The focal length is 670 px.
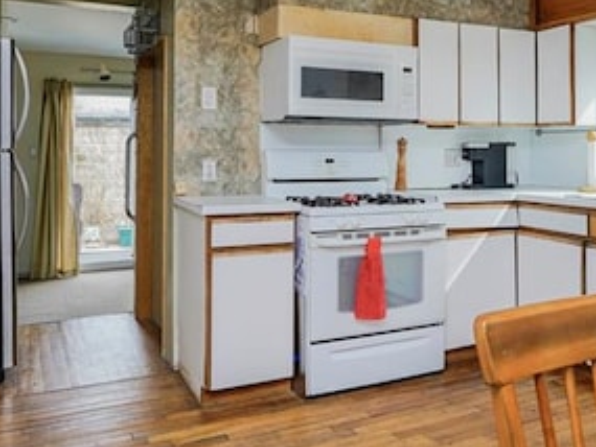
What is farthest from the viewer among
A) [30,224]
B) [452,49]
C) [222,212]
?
[30,224]

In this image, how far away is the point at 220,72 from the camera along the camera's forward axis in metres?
3.53

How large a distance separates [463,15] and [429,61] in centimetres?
43

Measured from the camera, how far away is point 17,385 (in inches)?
138

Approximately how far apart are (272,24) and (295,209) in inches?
38.8

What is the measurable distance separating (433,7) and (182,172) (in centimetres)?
171

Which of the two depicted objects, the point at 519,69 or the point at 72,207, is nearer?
the point at 519,69

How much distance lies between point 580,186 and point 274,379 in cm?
224

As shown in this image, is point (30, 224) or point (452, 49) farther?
point (30, 224)

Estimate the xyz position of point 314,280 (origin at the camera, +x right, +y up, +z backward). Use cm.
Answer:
(8, -26, -317)

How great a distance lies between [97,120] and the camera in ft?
23.9

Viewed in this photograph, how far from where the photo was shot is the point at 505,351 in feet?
2.81

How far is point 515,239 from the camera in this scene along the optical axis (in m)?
3.71

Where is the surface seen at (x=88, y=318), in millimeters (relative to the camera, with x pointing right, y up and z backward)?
(-1435, -635, -4859)

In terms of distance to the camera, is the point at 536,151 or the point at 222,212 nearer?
the point at 222,212

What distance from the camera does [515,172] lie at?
172 inches

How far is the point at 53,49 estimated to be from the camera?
21.9ft

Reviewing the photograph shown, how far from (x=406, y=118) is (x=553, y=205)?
90cm

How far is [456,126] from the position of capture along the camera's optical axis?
3.93 meters

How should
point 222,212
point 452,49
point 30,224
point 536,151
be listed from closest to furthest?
point 222,212, point 452,49, point 536,151, point 30,224

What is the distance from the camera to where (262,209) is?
10.3ft

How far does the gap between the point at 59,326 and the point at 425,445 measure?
2.82m

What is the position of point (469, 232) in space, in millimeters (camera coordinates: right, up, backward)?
(926, -43, -3598)
